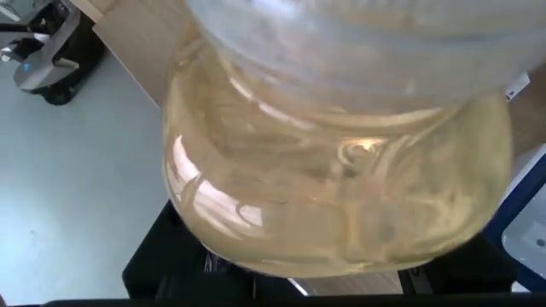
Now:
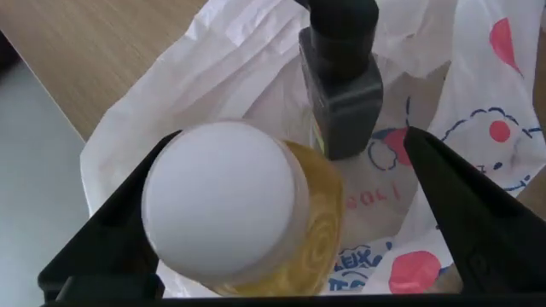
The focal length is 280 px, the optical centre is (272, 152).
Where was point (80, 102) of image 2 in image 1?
[161, 91]
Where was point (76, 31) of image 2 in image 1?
[155, 38]
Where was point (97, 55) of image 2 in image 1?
[171, 55]
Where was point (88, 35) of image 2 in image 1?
[164, 40]
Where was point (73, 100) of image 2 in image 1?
[156, 90]
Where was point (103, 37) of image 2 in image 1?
[175, 41]
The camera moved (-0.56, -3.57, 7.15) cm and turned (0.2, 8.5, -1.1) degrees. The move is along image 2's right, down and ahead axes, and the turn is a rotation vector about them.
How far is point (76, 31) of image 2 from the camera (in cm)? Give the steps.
Same point in image 1: (155, 38)
Lens distortion: small
Corrected for the turn = (155, 38) rotated by (-0.2, -8.5, 1.1) degrees = (105, 28)
Parallax in x = 105 - 76 = 29 px
Pixels from centre = 105 - 272 = -167 px
Depth = (focal length * move right - pixels from centre * move ahead) / parallax = (280 * (-0.56) - (-167) * 7.15) / 29 = (-156.8 - (-1194.05)) / 29 = 1037.25 / 29 = 35.8 cm
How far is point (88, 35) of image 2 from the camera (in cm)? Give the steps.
Same point in image 1: (164, 40)
Lens distortion: small
Corrected for the turn = (164, 40) rotated by (-0.2, -8.5, 1.1) degrees = (116, 30)
Parallax in x = 116 - 88 = 28 px
Pixels from centre = 116 - 272 = -156 px
Depth = (focal length * move right - pixels from centre * move ahead) / parallax = (280 * (-0.56) - (-156) * 7.15) / 28 = (-156.8 - (-1115.4)) / 28 = 958.6 / 28 = 34.2 cm
